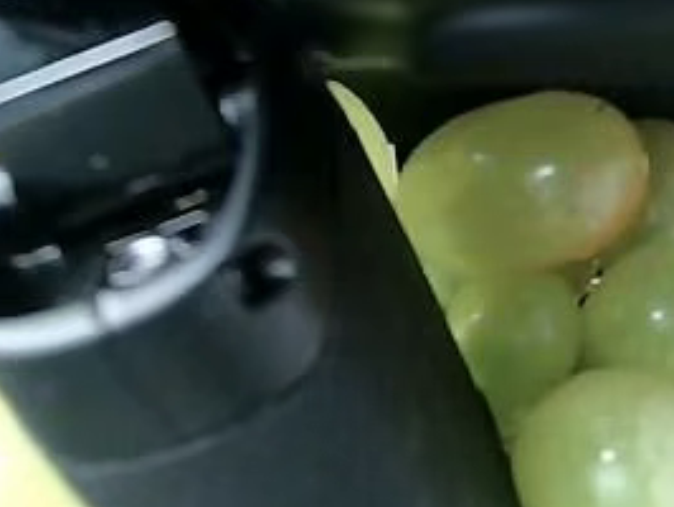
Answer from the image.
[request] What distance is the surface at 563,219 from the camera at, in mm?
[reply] It's about 94 mm away.
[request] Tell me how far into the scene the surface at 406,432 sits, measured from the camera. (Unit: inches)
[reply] Depth: 3 in.
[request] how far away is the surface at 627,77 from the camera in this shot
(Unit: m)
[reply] The camera is 0.06 m from the surface at 627,77.
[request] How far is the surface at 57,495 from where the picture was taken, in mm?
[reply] The camera is 95 mm from the surface at 57,495.
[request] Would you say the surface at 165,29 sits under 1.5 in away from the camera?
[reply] no
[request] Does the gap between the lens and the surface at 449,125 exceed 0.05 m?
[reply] yes
